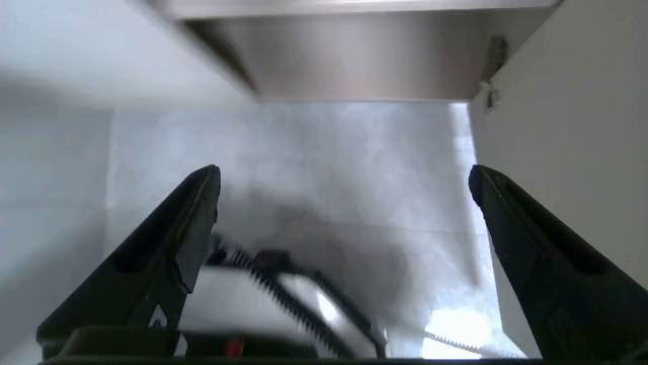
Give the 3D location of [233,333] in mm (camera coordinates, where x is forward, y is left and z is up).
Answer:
(494, 134, -227)

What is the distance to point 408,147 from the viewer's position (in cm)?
67.0

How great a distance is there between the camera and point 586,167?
0.266 m

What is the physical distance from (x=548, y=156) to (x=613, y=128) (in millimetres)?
90

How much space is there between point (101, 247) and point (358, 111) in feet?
2.262

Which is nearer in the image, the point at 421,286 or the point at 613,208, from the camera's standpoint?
the point at 613,208

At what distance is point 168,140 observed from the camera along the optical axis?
0.771 metres

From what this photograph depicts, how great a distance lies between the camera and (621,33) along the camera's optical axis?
0.715 ft

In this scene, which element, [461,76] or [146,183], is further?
[146,183]

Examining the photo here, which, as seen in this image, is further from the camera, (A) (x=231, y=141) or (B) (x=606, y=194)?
(A) (x=231, y=141)

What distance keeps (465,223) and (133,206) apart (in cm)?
73.9

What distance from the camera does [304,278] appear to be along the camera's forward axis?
477 mm

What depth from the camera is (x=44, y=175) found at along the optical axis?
649 millimetres

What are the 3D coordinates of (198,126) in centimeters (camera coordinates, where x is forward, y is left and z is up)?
(75.6, 28.2, 12.3)

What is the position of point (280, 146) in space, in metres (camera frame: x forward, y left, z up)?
(0.720, 0.091, 0.073)

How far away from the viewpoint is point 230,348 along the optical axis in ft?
1.596

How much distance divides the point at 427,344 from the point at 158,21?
26.97 inches

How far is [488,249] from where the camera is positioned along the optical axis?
25.11 inches

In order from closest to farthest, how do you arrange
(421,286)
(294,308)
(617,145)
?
(617,145) < (294,308) < (421,286)

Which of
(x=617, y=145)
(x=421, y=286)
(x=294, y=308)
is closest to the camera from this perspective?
(x=617, y=145)

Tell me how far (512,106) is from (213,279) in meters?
0.465

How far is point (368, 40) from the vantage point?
56.2 centimetres

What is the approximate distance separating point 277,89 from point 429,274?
457 millimetres
